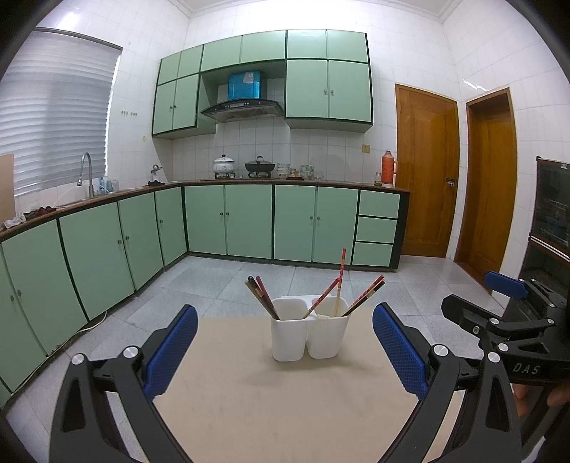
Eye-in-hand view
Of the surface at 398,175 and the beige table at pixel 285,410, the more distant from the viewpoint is the surface at 398,175.
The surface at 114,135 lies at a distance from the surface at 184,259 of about 4.9 feet.
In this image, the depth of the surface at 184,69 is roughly 5.4 feet.
